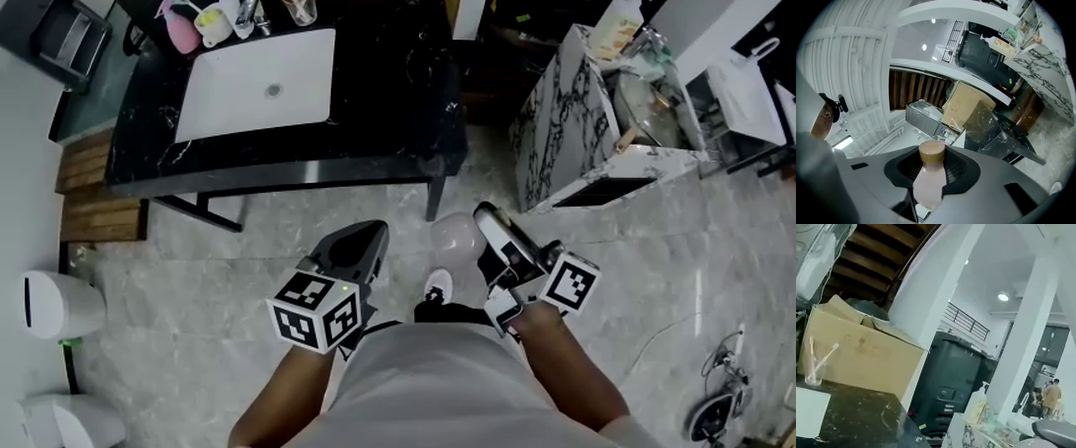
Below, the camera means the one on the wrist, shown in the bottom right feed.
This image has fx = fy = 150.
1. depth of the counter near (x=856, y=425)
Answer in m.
Roughly 0.34 meters.
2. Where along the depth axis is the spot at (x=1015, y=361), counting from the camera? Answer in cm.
Roughly 126 centimeters.
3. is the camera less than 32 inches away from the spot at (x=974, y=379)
Nope.
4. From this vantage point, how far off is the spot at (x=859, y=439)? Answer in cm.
Roughly 29 centimeters.
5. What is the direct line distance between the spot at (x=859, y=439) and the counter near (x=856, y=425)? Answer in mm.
Roughly 66 millimeters.
